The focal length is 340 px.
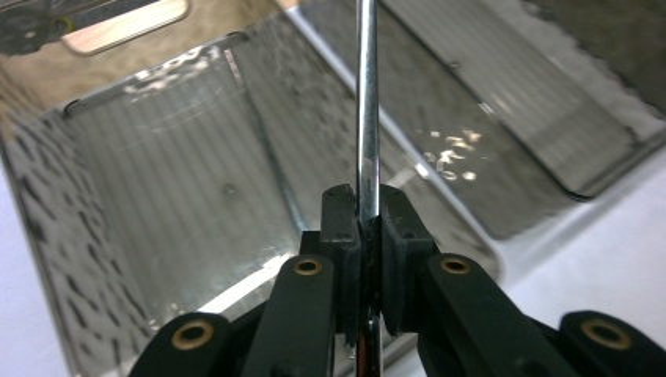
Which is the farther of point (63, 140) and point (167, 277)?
point (63, 140)

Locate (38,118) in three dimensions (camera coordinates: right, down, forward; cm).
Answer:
(-18.0, -4.3, 20.6)

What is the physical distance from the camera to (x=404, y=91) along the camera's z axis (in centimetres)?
22.0

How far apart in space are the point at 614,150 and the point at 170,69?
0.342 metres

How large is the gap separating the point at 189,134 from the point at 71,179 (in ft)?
0.248

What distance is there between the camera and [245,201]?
22.3cm

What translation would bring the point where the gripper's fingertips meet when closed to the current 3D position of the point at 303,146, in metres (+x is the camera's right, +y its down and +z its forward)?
(-0.030, -0.037, 0.128)

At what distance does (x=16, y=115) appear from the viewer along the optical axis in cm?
18.3

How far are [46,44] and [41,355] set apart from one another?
18.7 cm

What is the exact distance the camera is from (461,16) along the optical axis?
0.301m

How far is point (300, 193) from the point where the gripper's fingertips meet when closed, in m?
0.117

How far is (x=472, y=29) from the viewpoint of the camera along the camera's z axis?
0.967 ft

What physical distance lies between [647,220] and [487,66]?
0.157 meters

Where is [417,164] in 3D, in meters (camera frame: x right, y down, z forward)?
(0.060, -0.018, 0.243)

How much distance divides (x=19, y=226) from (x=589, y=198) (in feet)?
1.048

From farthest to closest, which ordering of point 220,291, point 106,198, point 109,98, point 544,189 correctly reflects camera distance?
1. point 109,98
2. point 106,198
3. point 220,291
4. point 544,189

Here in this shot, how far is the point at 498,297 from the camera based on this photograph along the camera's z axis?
60 mm

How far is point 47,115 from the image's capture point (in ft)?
0.733

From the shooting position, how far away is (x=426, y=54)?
18.5 cm

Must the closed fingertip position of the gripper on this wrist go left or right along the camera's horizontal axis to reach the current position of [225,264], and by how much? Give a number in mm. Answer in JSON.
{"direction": "left", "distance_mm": 75}

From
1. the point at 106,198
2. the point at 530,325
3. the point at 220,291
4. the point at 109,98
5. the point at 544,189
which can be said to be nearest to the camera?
the point at 530,325

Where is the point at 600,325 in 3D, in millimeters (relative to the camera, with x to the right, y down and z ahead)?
(45, 23, 56)

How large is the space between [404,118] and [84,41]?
222 millimetres

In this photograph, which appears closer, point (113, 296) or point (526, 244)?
point (113, 296)

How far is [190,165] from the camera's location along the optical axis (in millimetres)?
233

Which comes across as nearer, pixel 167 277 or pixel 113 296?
pixel 113 296

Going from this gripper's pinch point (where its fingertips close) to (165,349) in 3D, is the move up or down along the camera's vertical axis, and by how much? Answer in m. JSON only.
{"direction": "down", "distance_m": 0.018}
